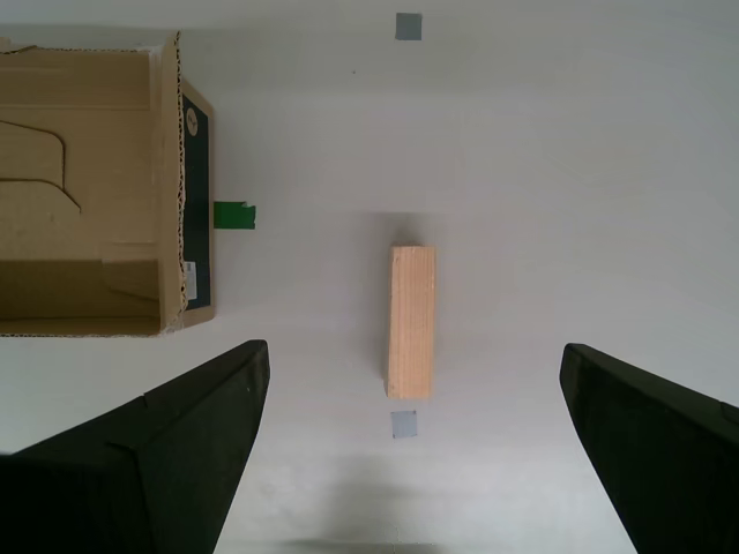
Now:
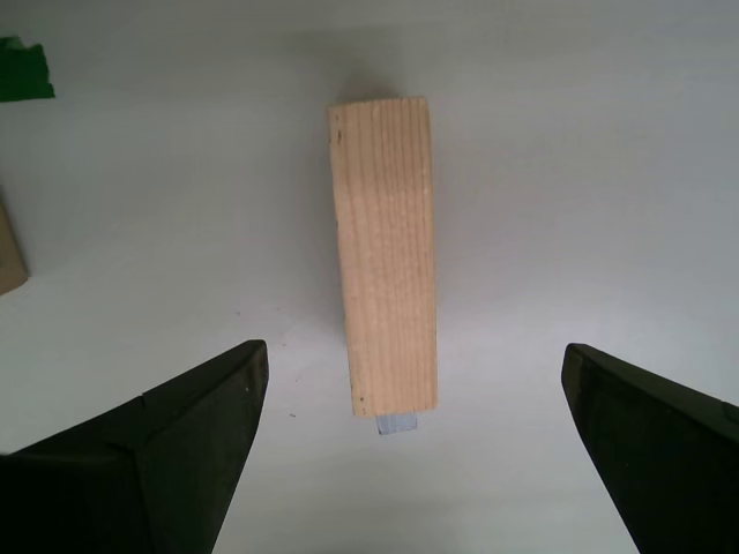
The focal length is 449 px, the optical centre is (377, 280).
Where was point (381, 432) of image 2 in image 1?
[394, 435]
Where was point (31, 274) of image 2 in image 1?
[219, 313]
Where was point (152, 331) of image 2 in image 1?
[271, 355]
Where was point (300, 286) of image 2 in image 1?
[358, 338]
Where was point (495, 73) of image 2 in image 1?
[469, 239]
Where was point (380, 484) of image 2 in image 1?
[389, 477]
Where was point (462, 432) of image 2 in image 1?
[444, 443]
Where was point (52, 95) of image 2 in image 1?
[253, 228]
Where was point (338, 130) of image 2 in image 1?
[397, 257]
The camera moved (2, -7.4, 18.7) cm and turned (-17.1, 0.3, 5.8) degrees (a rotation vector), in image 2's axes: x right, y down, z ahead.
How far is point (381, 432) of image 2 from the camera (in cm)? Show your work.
In image 1: (394, 435)
Lens distortion: small
Corrected for the turn = (394, 435) rotated by (17.1, -0.3, -5.8) degrees = (399, 293)
Disparity in y = 293 − 432 = -139 px
Pixels from centre = 293 − 280 = 13 px
Depth = (focal length × move down − pixels from centre × move ahead) ÷ disparity = (449 × (-7.4) − 13 × 18.7) ÷ (-139) = (-3322.6 − 243.1) ÷ (-139) = -3565.7 ÷ (-139) = 25.7 cm
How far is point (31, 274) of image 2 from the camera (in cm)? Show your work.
In image 1: (219, 313)
Lens distortion: small
Corrected for the turn = (219, 313) rotated by (17.1, -0.3, -5.8) degrees = (211, 194)
Disparity in x = 211 − 31 = 180 px
Pixels from centre = 211 − 377 = -166 px
Depth = (focal length × move right − pixels from centre × move ahead) ÷ disparity = (449 × 2 − (-166) × 18.7) ÷ 180 = (898 − (-3104.2)) ÷ 180 = 4002.2 ÷ 180 = 22.2 cm
